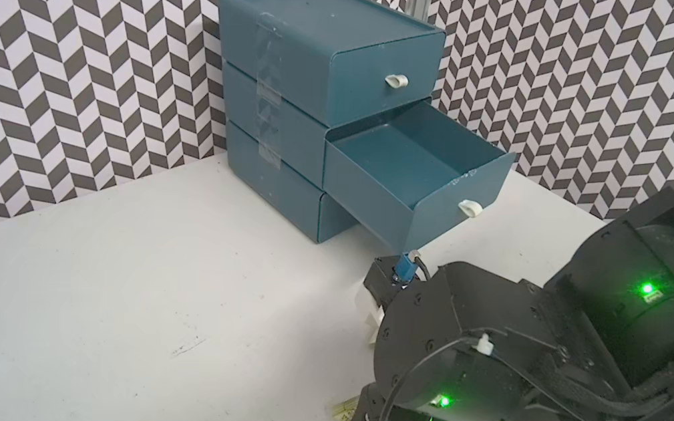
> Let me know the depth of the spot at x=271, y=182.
596 mm.
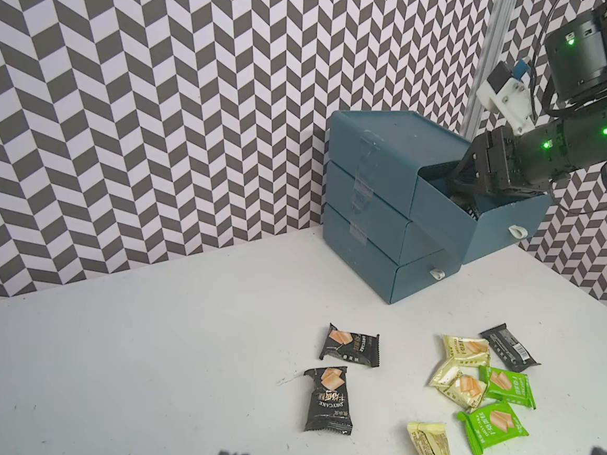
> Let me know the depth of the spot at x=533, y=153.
348 mm.
